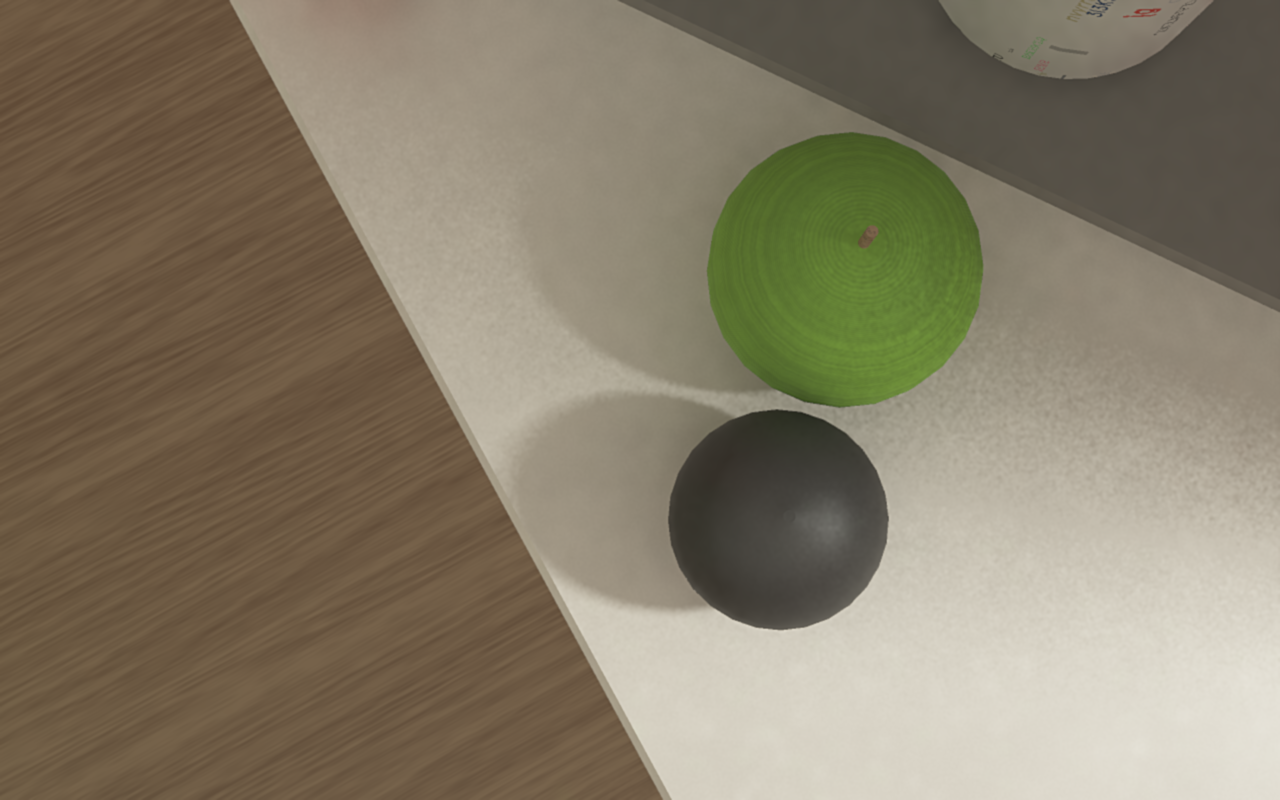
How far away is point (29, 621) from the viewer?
3.552 feet

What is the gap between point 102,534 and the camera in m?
1.090

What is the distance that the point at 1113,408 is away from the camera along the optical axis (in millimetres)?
340

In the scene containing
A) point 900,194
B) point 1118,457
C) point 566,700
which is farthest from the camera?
point 566,700

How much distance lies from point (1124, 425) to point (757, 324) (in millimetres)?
107

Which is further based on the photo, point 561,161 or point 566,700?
point 566,700

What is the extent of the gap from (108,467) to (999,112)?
0.924m

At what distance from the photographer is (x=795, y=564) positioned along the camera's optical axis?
28.8 cm

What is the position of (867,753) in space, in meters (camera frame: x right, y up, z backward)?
(0.055, -0.085, -0.330)

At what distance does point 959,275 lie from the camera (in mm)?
292

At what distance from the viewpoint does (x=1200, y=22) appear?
342mm

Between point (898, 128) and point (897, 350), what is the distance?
3.12 inches

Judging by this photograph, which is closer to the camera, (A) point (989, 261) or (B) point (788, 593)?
(B) point (788, 593)

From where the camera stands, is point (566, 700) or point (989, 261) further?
point (566, 700)

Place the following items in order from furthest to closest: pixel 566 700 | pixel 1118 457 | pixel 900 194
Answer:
pixel 566 700 > pixel 1118 457 > pixel 900 194

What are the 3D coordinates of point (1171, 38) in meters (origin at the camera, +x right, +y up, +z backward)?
(0.127, 0.086, -0.326)

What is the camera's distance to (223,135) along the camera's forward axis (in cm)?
112.7

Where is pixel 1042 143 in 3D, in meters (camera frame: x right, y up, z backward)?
(0.100, 0.064, -0.339)

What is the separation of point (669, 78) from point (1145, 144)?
120mm

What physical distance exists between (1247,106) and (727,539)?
17.5 cm

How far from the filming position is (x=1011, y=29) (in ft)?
1.043

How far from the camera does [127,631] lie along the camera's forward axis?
1082 millimetres

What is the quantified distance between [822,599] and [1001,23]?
0.140 meters
